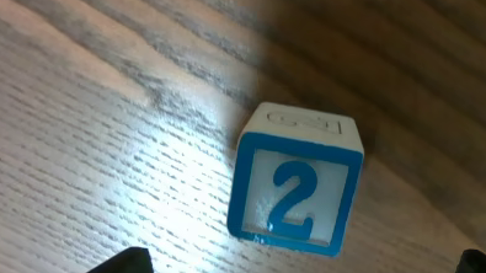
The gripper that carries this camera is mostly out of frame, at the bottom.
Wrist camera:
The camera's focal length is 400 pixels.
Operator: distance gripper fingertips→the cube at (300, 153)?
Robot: 2.8 cm
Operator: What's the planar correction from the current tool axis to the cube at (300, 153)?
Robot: right: 0.1 cm, then up: 2.6 cm
